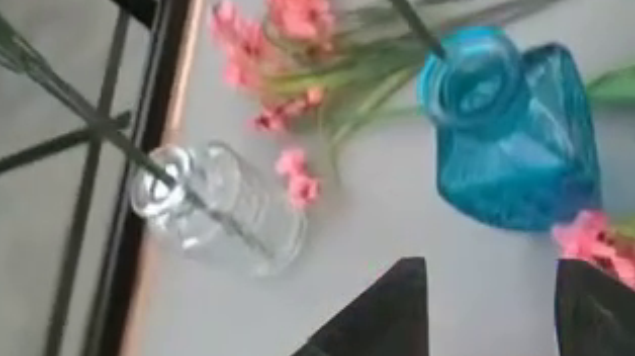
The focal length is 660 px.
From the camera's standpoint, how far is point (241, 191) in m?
0.40

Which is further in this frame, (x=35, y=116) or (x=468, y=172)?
(x=35, y=116)

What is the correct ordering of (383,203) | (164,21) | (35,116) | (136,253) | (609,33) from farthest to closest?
(35,116) → (164,21) → (136,253) → (383,203) → (609,33)

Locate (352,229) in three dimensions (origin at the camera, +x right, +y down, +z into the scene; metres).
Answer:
(0.025, 0.034, 0.430)

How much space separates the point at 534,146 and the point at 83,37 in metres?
2.68

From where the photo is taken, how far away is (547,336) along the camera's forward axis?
0.33m

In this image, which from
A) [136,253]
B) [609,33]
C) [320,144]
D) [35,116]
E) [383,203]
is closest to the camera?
[609,33]

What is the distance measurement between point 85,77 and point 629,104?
2.46m

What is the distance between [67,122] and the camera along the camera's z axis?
2.52m

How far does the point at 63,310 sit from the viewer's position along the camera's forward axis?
2.08 m

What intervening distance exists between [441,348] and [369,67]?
8.13 inches

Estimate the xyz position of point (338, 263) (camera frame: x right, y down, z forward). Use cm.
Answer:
(1.5, 5.5, 42.5)

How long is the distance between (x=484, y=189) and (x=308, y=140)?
22.0cm

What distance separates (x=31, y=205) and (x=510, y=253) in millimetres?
2332

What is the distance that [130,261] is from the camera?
537 mm

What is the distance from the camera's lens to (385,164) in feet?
1.42

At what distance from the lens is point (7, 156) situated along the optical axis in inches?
105.47

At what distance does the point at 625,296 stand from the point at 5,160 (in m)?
2.84

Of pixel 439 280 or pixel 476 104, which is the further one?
pixel 439 280

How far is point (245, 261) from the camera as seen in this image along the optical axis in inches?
16.98

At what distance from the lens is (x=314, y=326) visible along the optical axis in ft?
1.37

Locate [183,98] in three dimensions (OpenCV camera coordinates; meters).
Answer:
(-0.113, -0.069, 0.596)

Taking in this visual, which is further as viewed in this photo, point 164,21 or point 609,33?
point 164,21
